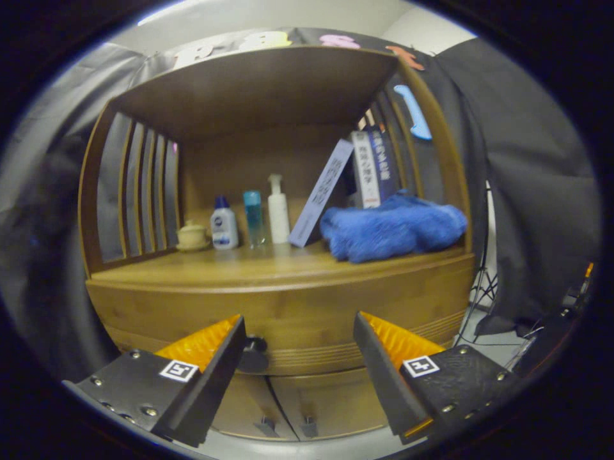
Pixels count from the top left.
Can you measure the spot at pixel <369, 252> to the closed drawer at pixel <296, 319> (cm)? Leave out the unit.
10.7
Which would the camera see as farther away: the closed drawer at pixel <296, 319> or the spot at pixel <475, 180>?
spot at pixel <475, 180>
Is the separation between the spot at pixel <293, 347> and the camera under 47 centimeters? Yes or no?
yes
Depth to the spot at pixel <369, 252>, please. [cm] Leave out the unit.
20.4
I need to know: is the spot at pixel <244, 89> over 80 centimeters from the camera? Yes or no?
no
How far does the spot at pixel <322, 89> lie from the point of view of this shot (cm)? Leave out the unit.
35.5
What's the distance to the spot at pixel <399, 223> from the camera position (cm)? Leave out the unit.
20.4
